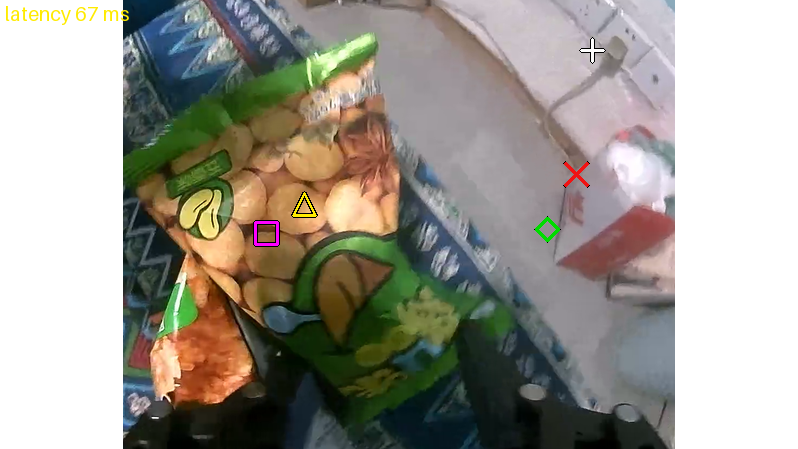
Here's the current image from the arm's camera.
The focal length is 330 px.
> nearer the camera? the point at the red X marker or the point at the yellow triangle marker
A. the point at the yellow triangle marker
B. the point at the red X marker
A
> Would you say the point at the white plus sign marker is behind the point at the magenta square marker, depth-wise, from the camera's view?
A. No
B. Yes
B
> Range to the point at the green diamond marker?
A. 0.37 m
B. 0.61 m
B
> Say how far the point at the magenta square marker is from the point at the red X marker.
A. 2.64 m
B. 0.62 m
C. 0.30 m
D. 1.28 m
B
